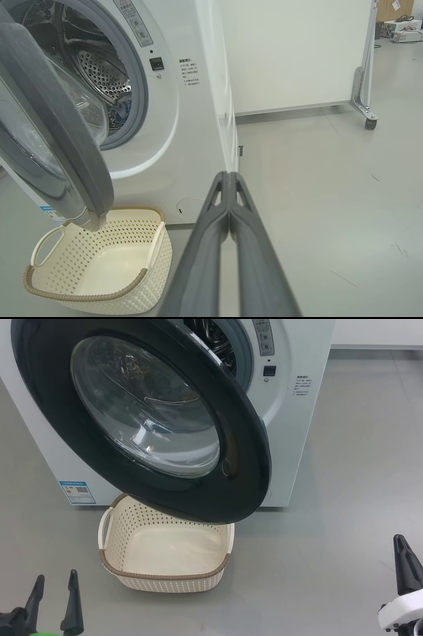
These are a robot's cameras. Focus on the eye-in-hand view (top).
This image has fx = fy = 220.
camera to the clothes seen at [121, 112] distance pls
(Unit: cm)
62.3 cm

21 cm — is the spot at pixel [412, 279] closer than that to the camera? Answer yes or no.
no

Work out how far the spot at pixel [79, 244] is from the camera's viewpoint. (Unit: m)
0.615 m

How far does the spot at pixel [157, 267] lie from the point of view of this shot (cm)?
48.5 cm

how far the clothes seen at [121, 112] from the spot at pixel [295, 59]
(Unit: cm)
79.9 cm

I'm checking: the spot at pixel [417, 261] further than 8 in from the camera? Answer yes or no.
yes

